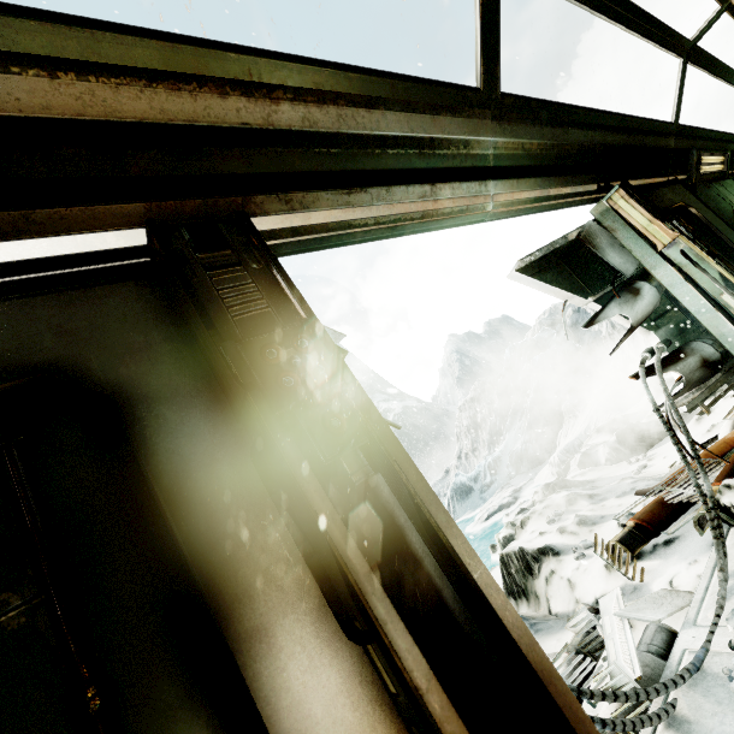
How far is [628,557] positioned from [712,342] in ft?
6.96

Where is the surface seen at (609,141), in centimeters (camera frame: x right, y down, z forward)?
(205, -190, 322)

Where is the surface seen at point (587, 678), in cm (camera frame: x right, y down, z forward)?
(155, 218, 266)

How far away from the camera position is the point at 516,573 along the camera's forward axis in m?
5.11

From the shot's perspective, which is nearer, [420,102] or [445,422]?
[420,102]

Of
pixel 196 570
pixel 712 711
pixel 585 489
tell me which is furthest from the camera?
pixel 585 489

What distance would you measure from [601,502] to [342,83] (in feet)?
19.0

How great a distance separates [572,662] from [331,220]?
3329 mm

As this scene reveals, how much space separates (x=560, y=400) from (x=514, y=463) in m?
3.34

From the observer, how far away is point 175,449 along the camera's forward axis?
98 centimetres

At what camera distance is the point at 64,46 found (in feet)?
3.40

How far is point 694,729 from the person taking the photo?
178cm

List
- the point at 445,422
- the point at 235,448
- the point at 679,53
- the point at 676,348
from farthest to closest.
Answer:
the point at 445,422
the point at 679,53
the point at 676,348
the point at 235,448

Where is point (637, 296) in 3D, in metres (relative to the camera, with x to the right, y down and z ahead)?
(2.51, -0.65, 3.54)

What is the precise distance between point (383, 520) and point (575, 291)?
3.58m

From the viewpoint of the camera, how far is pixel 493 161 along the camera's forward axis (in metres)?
2.29

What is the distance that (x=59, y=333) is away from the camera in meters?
1.03

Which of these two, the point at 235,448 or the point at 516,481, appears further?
the point at 516,481

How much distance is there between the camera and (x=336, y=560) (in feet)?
2.76

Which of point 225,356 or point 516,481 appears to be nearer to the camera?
point 225,356

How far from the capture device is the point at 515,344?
2136 cm

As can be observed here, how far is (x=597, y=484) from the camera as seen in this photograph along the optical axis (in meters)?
6.75

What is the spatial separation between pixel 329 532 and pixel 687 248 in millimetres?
3623
